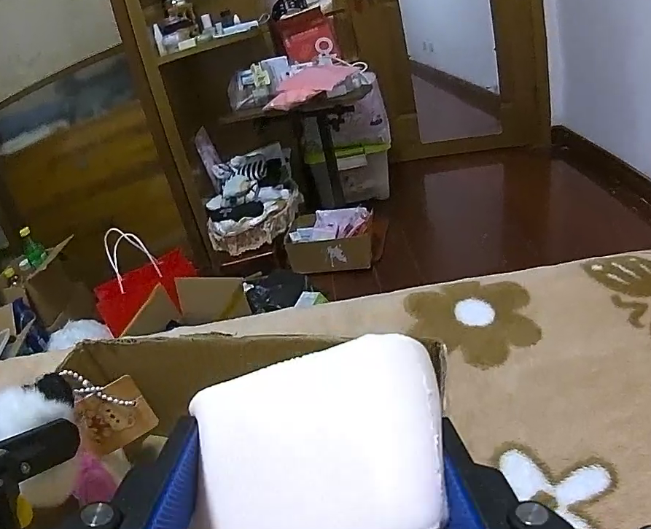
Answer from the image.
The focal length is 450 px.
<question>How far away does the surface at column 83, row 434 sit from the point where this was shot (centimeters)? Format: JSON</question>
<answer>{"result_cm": 21.5}</answer>
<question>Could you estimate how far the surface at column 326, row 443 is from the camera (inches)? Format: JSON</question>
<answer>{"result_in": 3.8}</answer>
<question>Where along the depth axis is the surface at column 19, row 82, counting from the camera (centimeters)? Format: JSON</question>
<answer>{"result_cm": 105.9}</answer>
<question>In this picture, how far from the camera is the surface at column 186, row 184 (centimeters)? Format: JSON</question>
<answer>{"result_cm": 128.9}</answer>
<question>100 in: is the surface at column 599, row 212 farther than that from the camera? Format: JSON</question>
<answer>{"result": false}</answer>
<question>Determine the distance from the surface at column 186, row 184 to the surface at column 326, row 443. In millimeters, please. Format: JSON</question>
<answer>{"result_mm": 1293}</answer>
